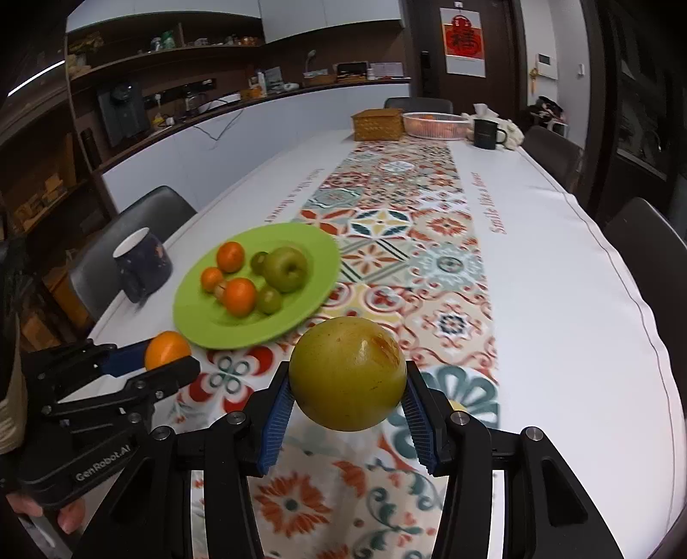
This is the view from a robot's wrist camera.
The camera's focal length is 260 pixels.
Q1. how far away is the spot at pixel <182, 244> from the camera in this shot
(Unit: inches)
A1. The spot at pixel <182, 244> sits about 17.3 inches away.

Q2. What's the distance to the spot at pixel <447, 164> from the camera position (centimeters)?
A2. Somewhere near 55.8 centimeters.

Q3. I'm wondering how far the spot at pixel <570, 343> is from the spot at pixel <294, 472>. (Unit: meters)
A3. Just about 0.280 meters.

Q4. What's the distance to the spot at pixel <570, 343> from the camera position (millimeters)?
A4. It's 195 millimeters away.

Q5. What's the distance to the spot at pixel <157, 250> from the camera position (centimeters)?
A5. It's roughly 32.9 centimeters from the lens.

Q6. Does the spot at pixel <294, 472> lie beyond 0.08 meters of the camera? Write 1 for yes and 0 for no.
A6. 1

